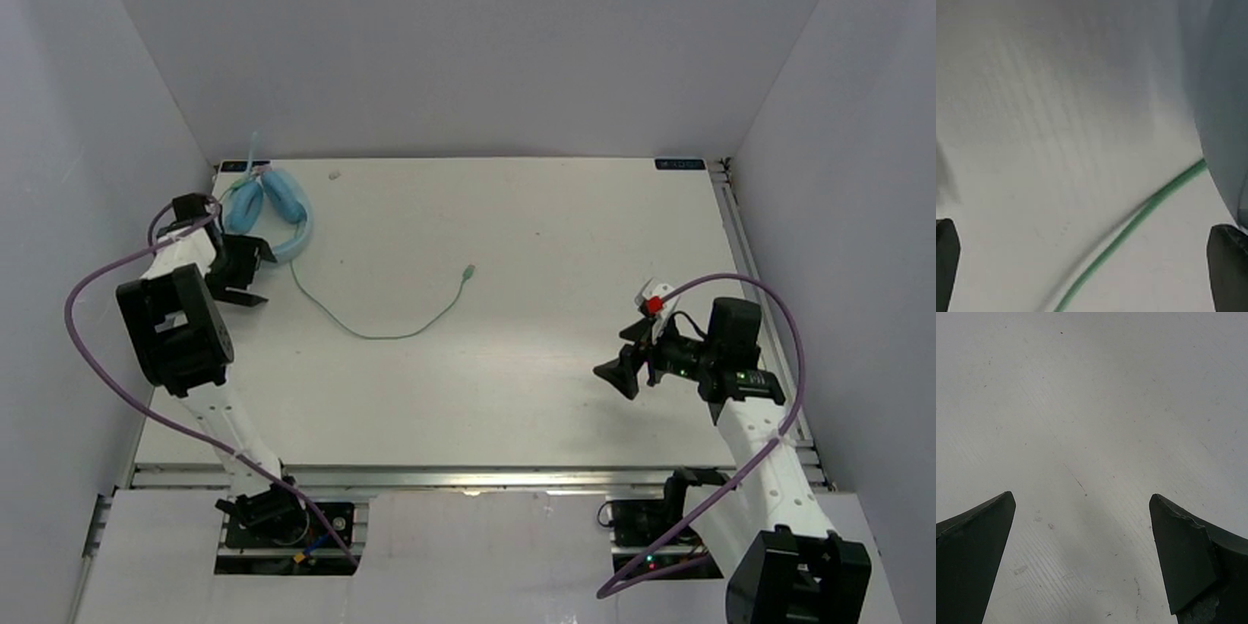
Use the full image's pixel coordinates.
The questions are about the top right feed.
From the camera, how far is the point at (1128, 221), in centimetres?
approximately 19.9 cm
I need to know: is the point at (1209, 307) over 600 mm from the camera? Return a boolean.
false
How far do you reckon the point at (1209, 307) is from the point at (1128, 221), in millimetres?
approximately 115 mm
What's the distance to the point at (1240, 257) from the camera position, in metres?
approximately 0.112 m
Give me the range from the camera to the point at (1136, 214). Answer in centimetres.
approximately 19.8 cm
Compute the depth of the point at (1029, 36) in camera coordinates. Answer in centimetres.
approximately 13.0 cm
